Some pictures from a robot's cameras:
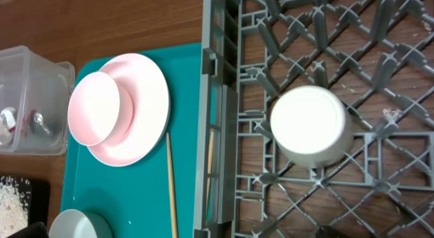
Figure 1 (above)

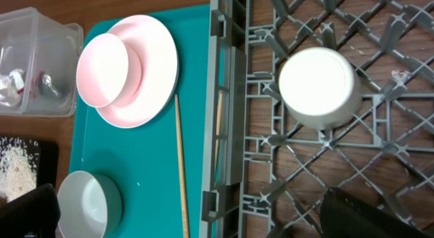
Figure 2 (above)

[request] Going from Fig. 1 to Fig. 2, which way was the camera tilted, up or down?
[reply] Down
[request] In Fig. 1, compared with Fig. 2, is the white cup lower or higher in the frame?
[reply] Lower
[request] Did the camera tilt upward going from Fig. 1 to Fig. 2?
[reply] No
